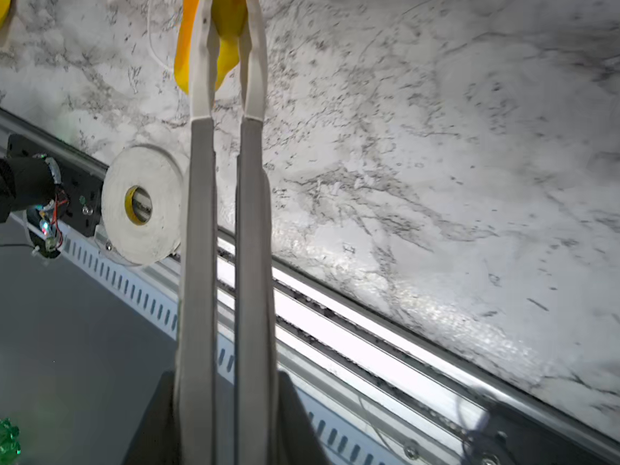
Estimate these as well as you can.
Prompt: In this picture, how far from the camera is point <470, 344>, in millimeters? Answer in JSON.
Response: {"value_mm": 303}

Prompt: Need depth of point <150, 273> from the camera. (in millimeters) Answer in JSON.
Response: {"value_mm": 388}

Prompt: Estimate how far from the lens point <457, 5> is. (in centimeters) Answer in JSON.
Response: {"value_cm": 26.4}

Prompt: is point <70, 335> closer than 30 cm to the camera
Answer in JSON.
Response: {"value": false}

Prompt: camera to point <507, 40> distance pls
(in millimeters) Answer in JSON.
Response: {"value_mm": 260}

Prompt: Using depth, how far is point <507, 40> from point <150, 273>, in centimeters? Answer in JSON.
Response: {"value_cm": 36.9}

